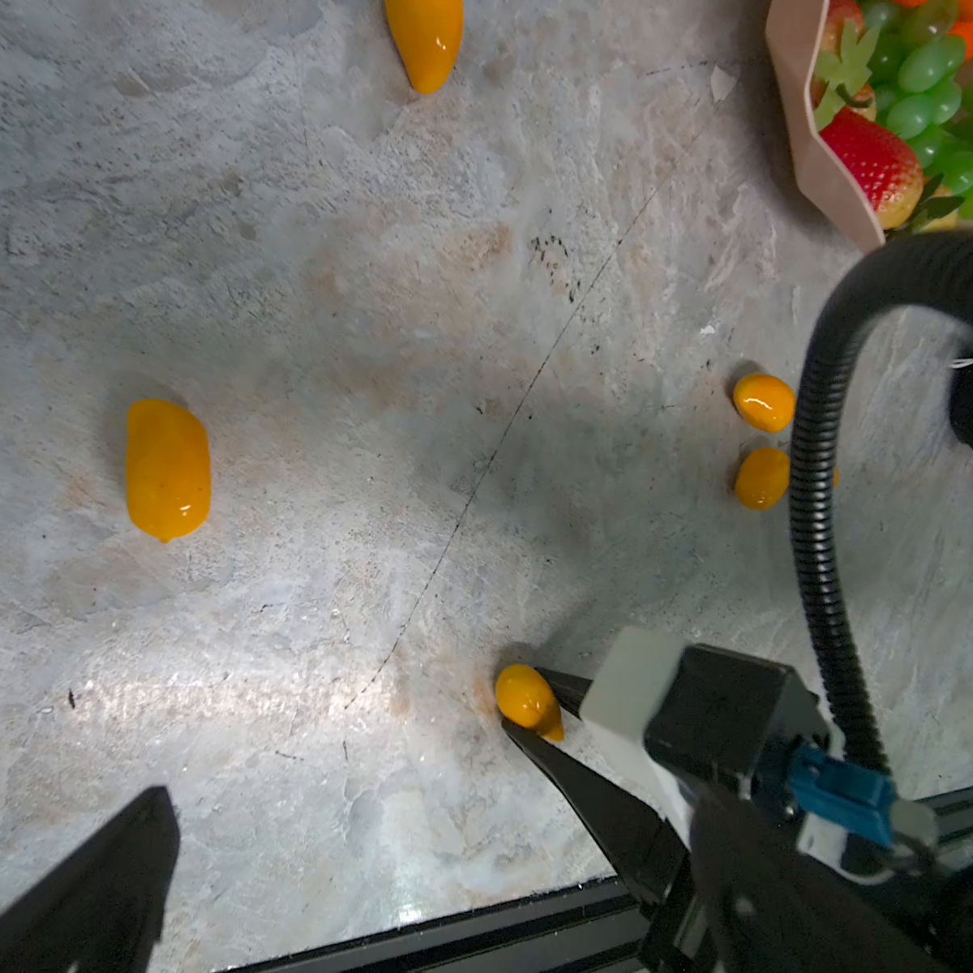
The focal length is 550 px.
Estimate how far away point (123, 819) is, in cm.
8.3
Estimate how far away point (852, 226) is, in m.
0.247
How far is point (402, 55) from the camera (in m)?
0.190
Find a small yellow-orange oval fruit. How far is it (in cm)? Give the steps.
Position in the image: (527, 697)
Opposite edges: (496, 680), (561, 715)
Apparent span = √((561 − 496)² + (715 − 680)²) = 74 px
Real span ≈ 3.2 cm
Distance from the camera = focal length × real span ÷ apparent span = 550 × 3.2 ÷ 74 = 23.8 cm
